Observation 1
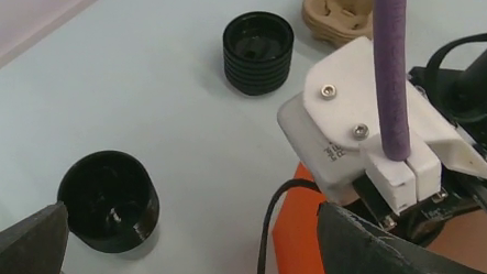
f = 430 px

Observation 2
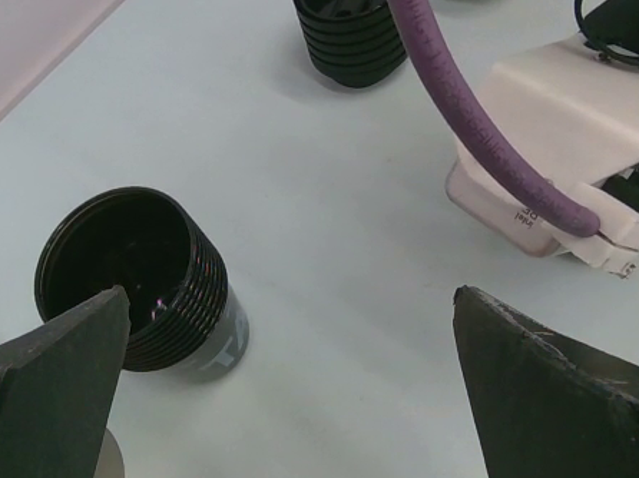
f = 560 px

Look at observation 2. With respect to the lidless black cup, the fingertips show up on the right side of the frame.
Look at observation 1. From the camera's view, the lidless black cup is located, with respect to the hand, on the left.
